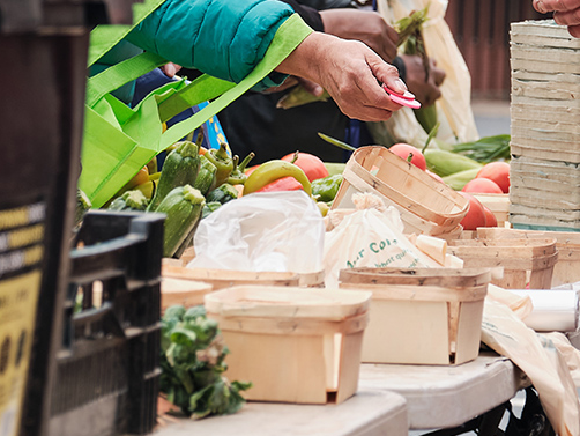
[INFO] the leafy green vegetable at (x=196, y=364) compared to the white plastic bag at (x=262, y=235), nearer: The leafy green vegetable
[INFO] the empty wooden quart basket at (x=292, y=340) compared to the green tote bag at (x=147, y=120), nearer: The empty wooden quart basket
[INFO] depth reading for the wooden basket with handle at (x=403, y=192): 2.29 meters
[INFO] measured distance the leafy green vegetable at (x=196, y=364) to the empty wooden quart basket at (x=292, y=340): 0.10 meters
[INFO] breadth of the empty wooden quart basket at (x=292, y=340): 0.15 meters
